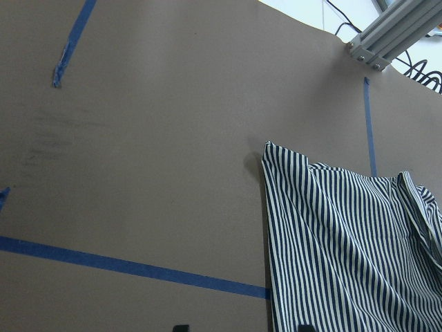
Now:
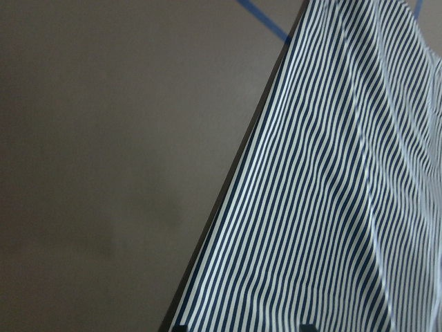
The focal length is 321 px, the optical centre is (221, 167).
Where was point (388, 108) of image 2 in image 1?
[388, 290]
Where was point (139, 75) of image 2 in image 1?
out of view
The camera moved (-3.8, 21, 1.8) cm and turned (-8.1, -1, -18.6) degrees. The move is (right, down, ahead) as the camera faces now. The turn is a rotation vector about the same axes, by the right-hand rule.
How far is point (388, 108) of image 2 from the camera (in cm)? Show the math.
Match in image 1: (388, 290)
Lens distortion: small
With the camera's turn undone = (388, 290) rotated by (8.1, 1, 18.6) degrees = (347, 287)
Shift in y = 287 - 108 = 179 px
Pixels from centre = 287 - 167 = 120 px
Depth = (focal length × move down - pixels from centre × move ahead) / shift = (321 × 21 - 120 × 1.8) / 179 = (6741 - 216) / 179 = 6525 / 179 = 36.5 cm
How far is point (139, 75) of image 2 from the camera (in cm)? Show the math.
Match in image 1: out of view, so can't triangulate
Estimated depth ≈ 23.9 cm
